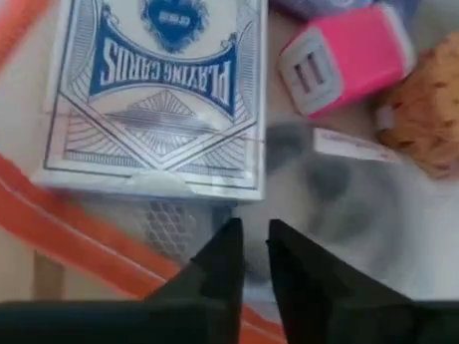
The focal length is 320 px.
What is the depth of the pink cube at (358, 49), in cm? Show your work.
True size ≈ 5.0 cm
Edges: (283, 82), (405, 30)
Size in pixels = sqrt((405 - 283)^2 + (82 - 30)^2) = 133 px
Distance = focal length * true size / size in pixels = 320 * 5.0 / 133 = 12.0 cm
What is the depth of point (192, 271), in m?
0.068
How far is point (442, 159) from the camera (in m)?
0.139
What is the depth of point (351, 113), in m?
0.149
